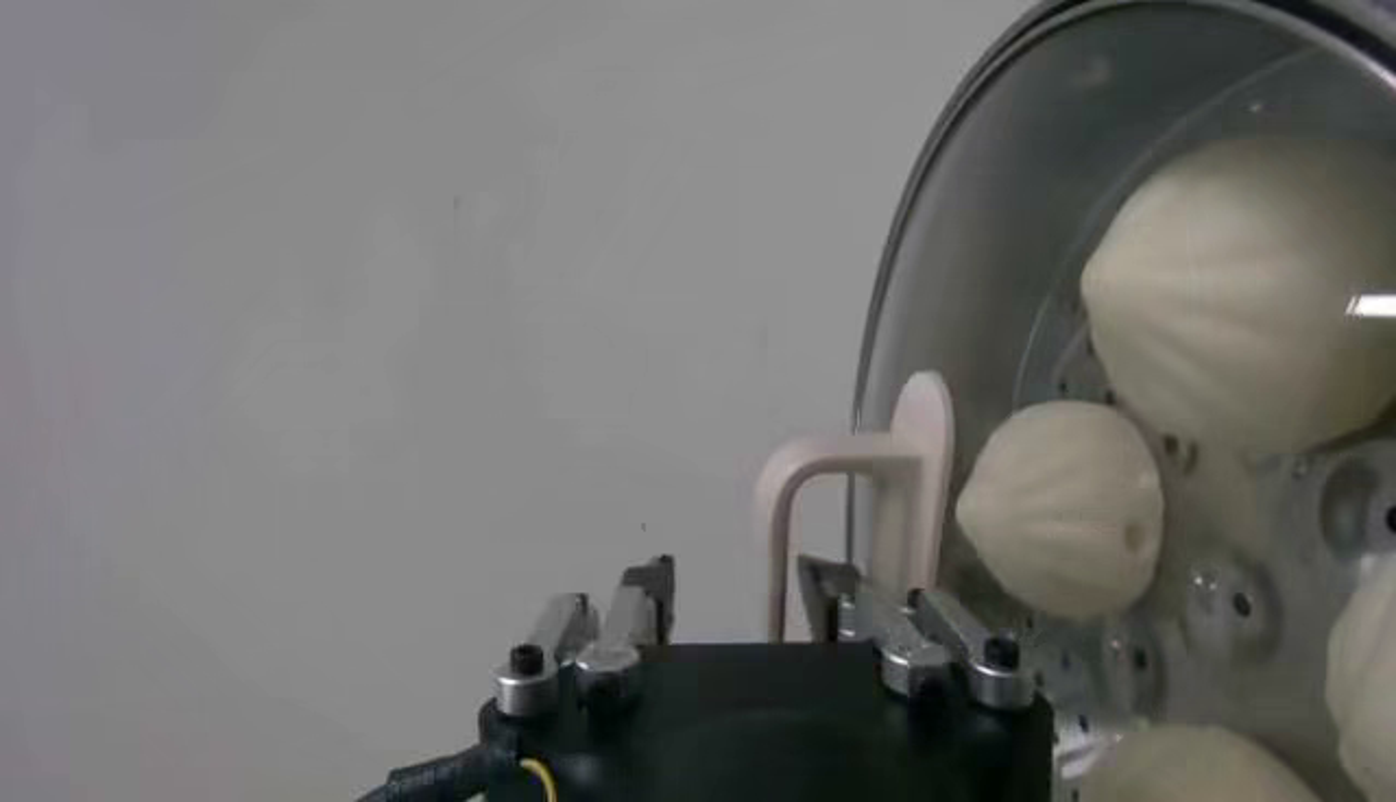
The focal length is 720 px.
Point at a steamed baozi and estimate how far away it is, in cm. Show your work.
Position in the image: (1065, 513)
Edges: (1023, 603), (1118, 412)
Apparent span = sqrt((1118 - 1023)^2 + (603 - 412)^2) = 213 px
Physical span ≈ 7.4 cm
Distance from the camera = focal length * physical span / apparent span = 720 * 7.4 / 213 = 25.0 cm
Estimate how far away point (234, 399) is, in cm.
50.6
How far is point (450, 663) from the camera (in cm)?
54.2
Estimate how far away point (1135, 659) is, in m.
0.237
